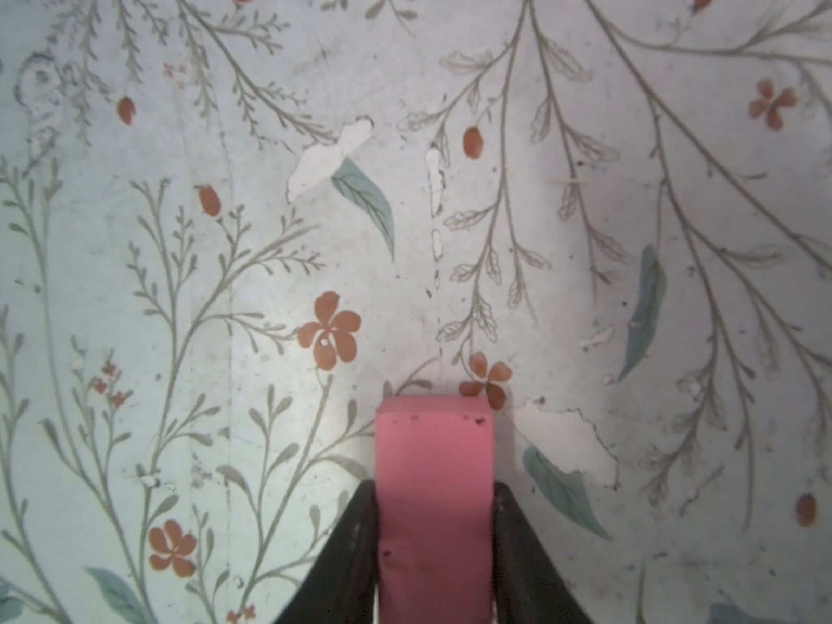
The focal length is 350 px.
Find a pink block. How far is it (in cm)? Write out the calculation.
Pixel: (432, 432)
Endpoints: (378, 510), (492, 510)
Apparent size = 492 - 378 = 114 px
Real size: about 2.7 cm
Depth = focal length * real size / apparent size = 350 * 2.7 / 114 = 8.3 cm
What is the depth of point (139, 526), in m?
0.105
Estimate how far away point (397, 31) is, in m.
0.099
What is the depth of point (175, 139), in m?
0.104
